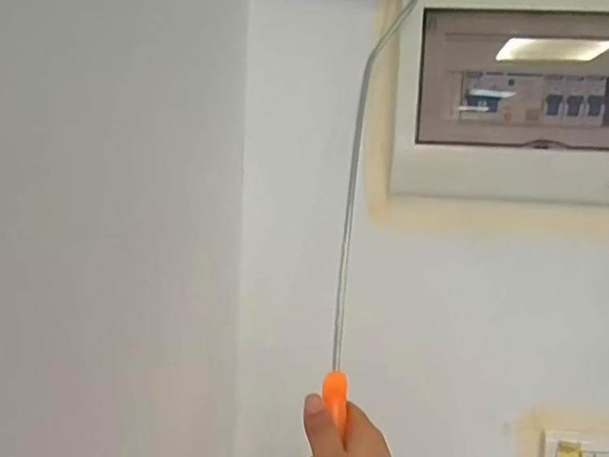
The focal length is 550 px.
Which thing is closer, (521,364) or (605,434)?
(605,434)

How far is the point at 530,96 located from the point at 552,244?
0.464 ft

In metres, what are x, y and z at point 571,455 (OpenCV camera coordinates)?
(0.249, 0.211, 0.480)

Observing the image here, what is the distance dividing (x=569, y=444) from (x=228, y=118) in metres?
0.440

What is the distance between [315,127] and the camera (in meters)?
0.552

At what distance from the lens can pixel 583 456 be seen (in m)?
0.478

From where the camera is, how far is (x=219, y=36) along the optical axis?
520 millimetres

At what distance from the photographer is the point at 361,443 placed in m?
0.344

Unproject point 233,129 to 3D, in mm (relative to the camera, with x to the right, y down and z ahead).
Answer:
(-66, -90, 534)

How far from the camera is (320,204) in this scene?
554 millimetres

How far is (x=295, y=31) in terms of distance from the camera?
1.801 ft

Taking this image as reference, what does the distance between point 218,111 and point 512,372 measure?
0.390 m

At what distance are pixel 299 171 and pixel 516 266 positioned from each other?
0.241 metres

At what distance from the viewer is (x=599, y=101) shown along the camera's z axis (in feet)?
1.661

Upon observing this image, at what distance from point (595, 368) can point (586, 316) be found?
0.170ft

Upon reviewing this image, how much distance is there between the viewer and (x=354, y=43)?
0.547 m

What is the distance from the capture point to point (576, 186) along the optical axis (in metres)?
0.512

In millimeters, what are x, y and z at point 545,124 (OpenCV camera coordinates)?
(222, -94, 512)

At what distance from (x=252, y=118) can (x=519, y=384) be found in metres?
0.378
